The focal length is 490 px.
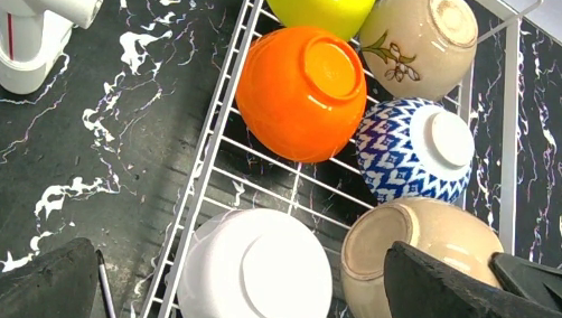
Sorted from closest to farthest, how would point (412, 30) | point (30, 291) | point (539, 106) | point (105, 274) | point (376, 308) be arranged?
point (30, 291)
point (376, 308)
point (105, 274)
point (412, 30)
point (539, 106)

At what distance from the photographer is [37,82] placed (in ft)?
1.101

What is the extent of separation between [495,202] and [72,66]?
474mm

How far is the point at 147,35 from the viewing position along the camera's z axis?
421 millimetres

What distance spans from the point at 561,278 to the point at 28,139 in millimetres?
377

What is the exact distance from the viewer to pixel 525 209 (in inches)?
23.50

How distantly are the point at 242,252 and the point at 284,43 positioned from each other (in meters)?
0.166

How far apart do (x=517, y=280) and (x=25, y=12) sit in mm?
324

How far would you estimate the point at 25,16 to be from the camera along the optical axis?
0.848ft

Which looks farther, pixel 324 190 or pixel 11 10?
pixel 324 190

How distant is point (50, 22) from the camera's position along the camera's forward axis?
0.348 m

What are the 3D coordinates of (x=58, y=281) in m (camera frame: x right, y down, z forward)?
(-0.054, 0.030, 0.113)

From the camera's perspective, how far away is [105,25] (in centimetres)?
40.5

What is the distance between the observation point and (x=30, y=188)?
0.334 metres

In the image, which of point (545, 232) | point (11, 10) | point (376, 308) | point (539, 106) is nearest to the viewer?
point (11, 10)

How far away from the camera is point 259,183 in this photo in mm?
428

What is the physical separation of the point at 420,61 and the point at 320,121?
0.449ft

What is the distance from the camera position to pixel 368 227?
1.110ft

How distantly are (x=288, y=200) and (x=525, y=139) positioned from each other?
1.297 ft

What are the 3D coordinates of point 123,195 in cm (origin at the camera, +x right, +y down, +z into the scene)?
(-12.2, 2.8, 36.5)

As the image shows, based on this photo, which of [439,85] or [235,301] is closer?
[235,301]

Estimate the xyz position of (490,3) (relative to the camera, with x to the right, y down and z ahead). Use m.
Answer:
(0.209, -0.154, 0.510)

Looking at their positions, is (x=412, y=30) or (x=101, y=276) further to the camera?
(x=412, y=30)
